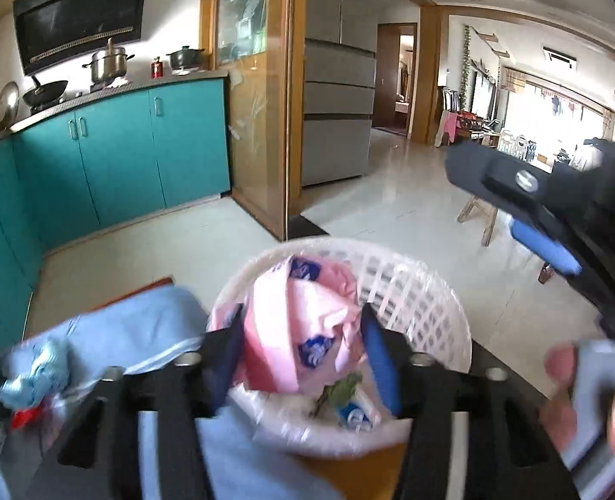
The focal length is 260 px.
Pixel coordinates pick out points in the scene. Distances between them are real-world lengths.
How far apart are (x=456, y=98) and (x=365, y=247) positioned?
14.648ft

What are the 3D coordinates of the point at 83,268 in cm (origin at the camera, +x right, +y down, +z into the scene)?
(-108.7, 9.8, 93.6)

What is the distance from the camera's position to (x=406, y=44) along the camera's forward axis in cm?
323.8

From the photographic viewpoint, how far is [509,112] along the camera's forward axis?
3491 mm

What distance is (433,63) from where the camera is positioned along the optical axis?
9.117 feet

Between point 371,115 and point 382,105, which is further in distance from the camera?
point 382,105

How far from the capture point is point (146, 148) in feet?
3.661

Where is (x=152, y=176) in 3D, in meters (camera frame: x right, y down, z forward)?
(-0.835, -0.396, 1.211)

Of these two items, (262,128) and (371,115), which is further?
(371,115)

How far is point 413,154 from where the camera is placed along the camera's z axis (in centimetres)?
282.7

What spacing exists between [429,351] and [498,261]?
48.17 inches

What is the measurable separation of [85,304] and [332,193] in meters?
1.539

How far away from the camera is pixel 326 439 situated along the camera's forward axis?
155 mm

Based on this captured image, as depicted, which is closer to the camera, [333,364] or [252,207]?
[333,364]

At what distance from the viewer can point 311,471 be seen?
0.186m

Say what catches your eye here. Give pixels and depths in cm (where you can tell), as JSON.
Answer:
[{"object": "black wok", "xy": [45, 91]}, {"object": "pink wrapper", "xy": [308, 310], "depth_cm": 11.6}, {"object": "wood-framed glass partition", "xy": [255, 108]}, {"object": "steel pot", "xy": [108, 63]}, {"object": "white basket", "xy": [421, 294], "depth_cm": 32.5}, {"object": "black range hood", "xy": [80, 19]}]

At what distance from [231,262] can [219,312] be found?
2.862ft

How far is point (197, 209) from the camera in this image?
143.9 cm
